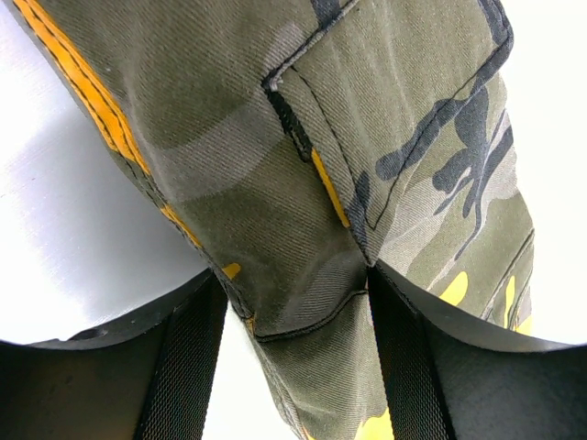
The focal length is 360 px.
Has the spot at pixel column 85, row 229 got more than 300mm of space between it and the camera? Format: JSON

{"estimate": false}

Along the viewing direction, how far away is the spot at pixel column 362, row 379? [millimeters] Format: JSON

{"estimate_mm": 142}

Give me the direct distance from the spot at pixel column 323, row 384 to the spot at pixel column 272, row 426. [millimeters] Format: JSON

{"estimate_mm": 91}

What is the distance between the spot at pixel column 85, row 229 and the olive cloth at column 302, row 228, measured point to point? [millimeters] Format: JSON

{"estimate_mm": 71}

